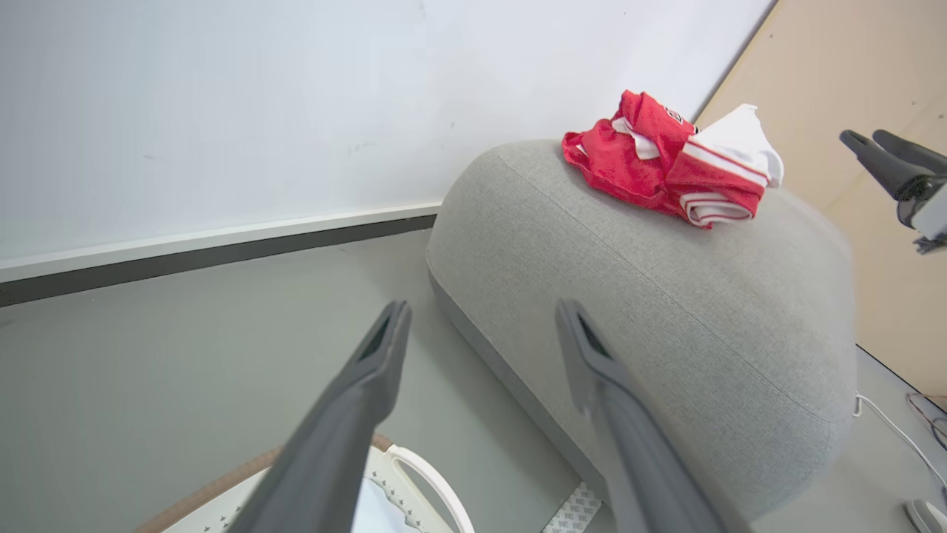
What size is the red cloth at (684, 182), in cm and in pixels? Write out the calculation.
Real span ~ 21.2 cm
Opposite edges: (595, 124), (740, 219)
Apparent span = sqrt((740 - 595)**2 + (219 - 124)**2) = 173 px
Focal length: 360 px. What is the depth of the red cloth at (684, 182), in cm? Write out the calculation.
Depth = focal length * real span / apparent span = 360 * 21.2 / 173 = 44.1 cm
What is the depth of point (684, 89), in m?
1.218
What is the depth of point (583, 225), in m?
0.424
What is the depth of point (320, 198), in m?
0.637
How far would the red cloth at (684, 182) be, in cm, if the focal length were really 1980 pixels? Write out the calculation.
Depth = focal length * real span / apparent span = 1980 * 21.2 / 173 = 242.6 cm
